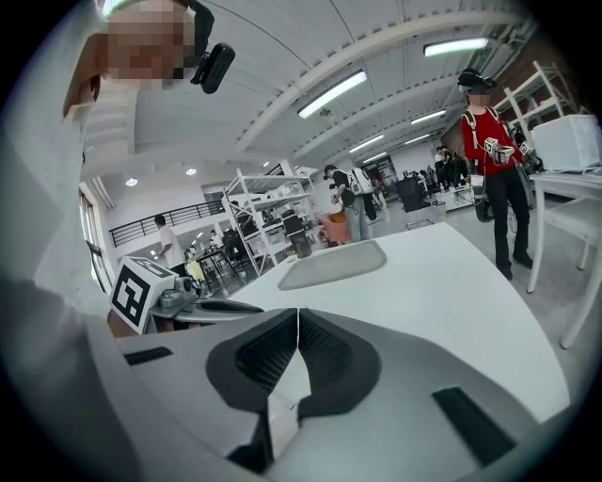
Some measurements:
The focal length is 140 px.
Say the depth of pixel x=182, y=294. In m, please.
0.152
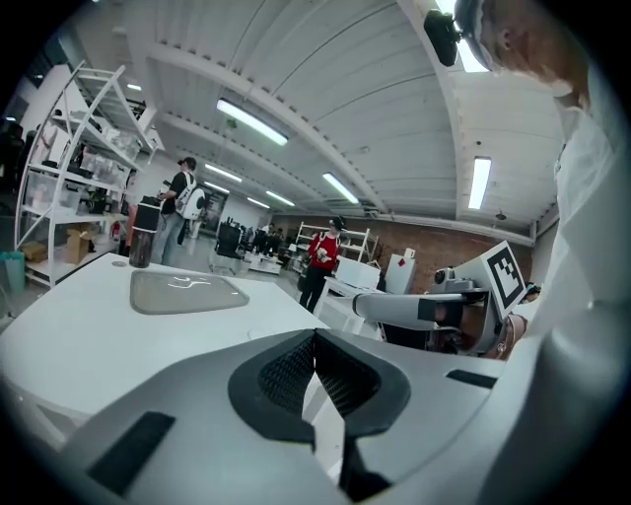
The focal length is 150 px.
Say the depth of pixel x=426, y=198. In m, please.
2.874
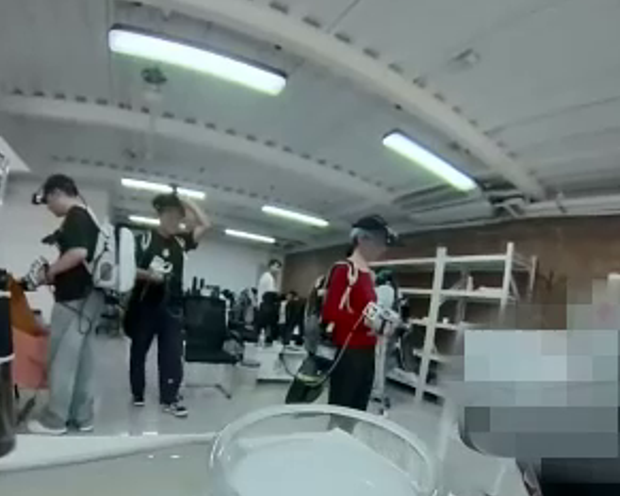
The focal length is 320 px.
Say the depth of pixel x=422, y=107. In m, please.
2.650
